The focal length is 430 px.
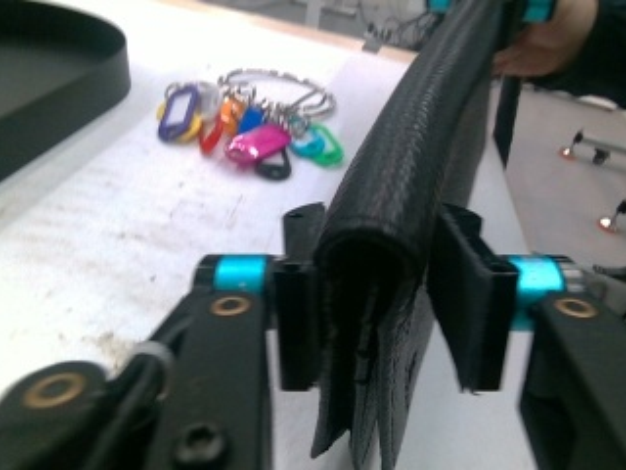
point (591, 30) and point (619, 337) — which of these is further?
point (591, 30)

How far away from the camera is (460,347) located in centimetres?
8.0

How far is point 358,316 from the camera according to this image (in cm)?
8.3

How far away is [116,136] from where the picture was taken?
0.263 meters

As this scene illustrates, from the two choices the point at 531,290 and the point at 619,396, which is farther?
the point at 531,290

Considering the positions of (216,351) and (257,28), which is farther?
(257,28)

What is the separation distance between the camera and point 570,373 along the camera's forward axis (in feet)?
0.190

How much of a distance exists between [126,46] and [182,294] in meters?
0.202

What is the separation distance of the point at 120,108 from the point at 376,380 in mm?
271

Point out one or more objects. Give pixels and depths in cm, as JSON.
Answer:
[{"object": "pouch", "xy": [396, 196], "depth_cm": 8.1}]

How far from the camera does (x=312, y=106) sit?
13.10 inches

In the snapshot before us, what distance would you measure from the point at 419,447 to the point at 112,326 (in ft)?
0.394

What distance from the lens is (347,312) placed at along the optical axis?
83 mm

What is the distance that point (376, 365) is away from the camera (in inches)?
3.38

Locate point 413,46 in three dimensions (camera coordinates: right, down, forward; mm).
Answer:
(632, -1180, 2608)

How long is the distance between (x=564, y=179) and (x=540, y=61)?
5.378 ft

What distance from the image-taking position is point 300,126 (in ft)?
0.942

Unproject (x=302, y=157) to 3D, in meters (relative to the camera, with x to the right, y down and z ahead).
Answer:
(-0.006, -0.050, 0.275)
